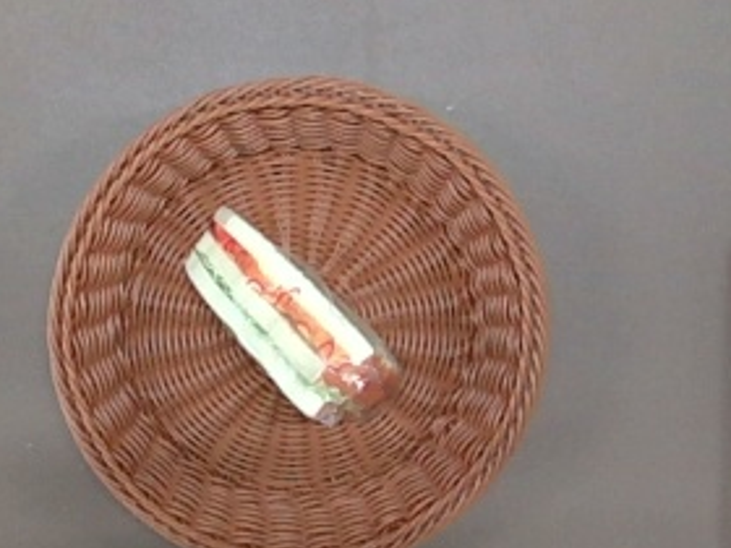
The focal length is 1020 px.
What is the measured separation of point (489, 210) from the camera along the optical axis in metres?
0.569

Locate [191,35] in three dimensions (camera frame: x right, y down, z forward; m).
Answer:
(-0.103, -0.139, 0.605)

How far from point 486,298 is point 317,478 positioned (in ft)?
0.487

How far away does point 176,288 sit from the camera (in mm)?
596

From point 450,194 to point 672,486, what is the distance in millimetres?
242

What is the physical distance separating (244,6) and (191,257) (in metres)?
0.151

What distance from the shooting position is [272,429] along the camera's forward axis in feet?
2.002

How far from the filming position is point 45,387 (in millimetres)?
610

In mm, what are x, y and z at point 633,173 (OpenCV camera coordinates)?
(161, -59, 636)

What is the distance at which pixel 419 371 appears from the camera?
61.1 cm

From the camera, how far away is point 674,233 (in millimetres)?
640

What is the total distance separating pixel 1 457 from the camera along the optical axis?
1.996 feet

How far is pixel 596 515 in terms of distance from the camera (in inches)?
25.48

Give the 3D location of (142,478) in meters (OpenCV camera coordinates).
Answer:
(-0.129, 0.118, 0.567)

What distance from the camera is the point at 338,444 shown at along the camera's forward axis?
612 mm

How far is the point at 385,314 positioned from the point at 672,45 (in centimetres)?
23.4

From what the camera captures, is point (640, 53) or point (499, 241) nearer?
point (499, 241)

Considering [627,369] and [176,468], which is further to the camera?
[627,369]

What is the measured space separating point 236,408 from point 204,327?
53mm

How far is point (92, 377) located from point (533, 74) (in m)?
0.316
